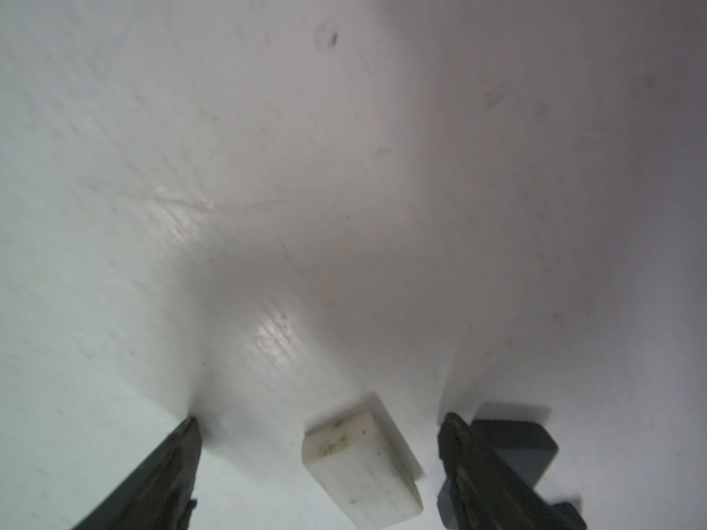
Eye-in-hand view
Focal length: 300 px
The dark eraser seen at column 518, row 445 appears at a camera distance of 100 millimetres.
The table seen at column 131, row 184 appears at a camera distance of 57 millimetres.
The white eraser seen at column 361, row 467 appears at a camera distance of 95 millimetres.
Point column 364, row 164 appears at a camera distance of 63 millimetres.
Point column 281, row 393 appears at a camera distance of 88 millimetres.
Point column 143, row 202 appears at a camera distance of 59 millimetres.
